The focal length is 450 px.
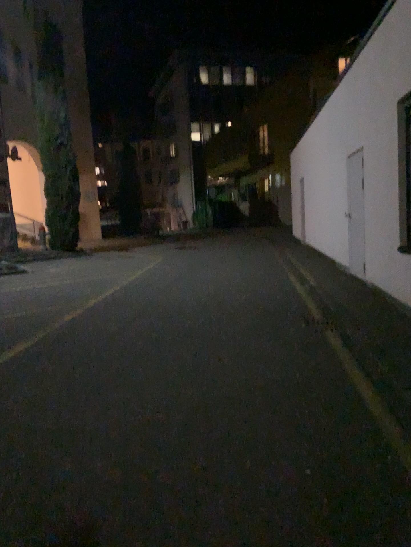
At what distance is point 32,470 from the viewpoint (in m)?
2.50

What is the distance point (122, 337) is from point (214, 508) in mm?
3031

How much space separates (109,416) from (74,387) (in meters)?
0.65

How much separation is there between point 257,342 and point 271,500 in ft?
8.23

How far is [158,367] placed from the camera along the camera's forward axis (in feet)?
13.1

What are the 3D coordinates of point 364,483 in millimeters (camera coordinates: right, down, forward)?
(811, 1098, 2295)

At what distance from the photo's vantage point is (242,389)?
3.49m

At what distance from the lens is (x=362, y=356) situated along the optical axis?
4098mm

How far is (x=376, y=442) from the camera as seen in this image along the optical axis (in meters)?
2.68

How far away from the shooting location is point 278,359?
13.6 ft

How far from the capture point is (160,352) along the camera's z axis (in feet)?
14.5

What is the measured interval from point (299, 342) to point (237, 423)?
183cm

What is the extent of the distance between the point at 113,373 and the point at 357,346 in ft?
7.63

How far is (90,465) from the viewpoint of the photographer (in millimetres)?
2508

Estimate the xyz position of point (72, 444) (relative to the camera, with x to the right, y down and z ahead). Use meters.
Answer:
(-0.80, 1.08, 2.75)

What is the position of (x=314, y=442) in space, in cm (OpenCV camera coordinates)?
(65, 104, 268)

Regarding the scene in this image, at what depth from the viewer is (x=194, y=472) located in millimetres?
2424
